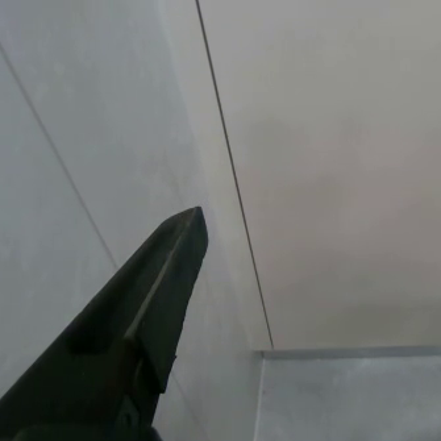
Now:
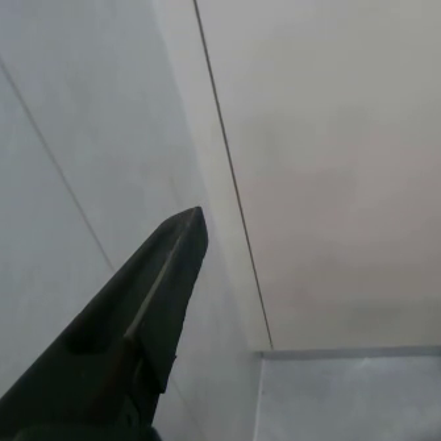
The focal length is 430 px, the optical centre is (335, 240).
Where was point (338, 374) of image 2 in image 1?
[339, 374]
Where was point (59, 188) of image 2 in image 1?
[63, 185]
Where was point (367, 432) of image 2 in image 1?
[368, 432]
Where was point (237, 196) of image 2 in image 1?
[238, 196]
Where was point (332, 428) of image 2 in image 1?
[333, 428]
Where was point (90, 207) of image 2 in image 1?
[93, 203]
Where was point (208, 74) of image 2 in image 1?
[210, 73]
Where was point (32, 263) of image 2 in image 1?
[36, 259]
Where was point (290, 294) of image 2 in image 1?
[291, 293]
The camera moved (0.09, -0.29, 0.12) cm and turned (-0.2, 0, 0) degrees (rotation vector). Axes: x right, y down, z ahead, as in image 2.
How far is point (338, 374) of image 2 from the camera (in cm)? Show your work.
Match in image 1: (339, 374)
Lens distortion: small
With the camera's turn undone = (339, 374) rotated by (0.2, 0, 0) degrees = (339, 372)
Shift in y = 372 - 374 = -2 px, too small to triangulate
Depth by eye ≈ 76.5 cm
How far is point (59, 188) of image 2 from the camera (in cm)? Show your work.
Match in image 1: (63, 185)
Lens distortion: small
With the camera's turn undone = (63, 185) rotated by (0.2, 0, 0) degrees = (63, 183)
Shift in y = 183 - 188 = -5 px, too small to triangulate
Depth by eye ≈ 21.5 cm
